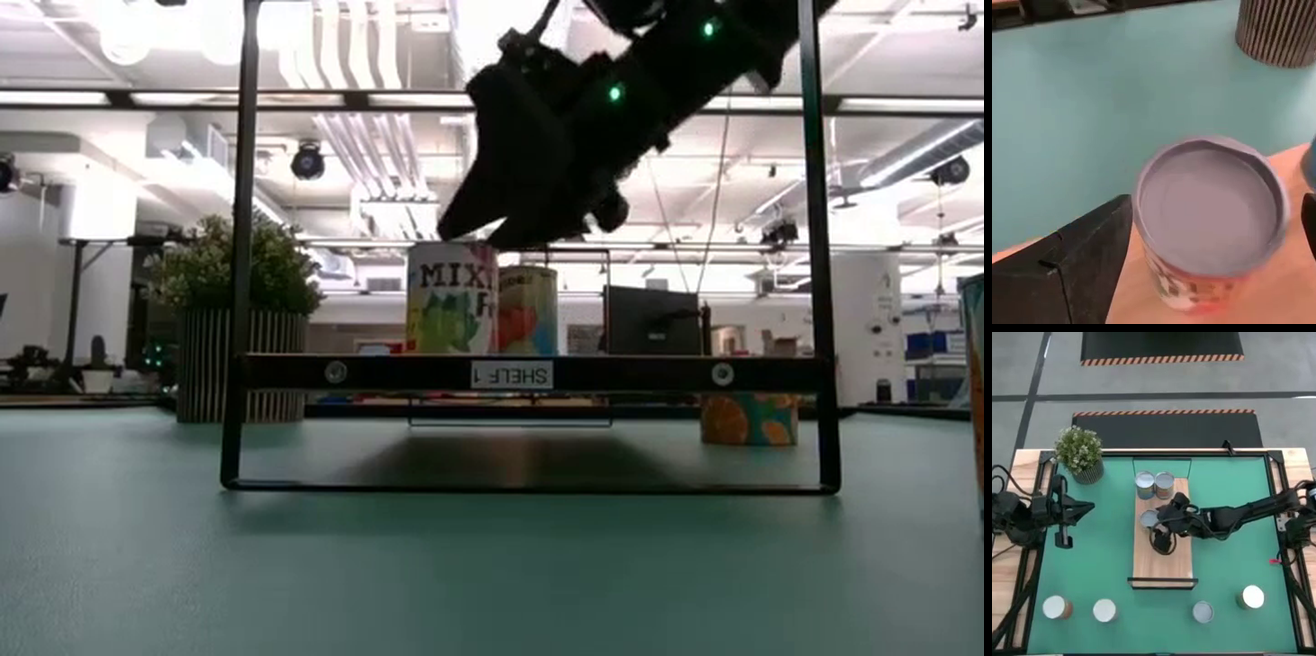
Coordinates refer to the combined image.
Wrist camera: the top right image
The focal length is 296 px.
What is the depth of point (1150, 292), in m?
0.171
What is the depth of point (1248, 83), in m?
0.358
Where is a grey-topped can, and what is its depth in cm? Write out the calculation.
Pixel: (1210, 206)
Endpoints: (1187, 140), (1234, 283)
Span in pixels = √((1234 - 1187)² + (283 - 140)²) = 151 px
Real span ≈ 5.9 cm
Distance = focal length × real span / span in pixels = 296 × 5.9 / 151 = 11.6 cm
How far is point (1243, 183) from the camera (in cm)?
12.1
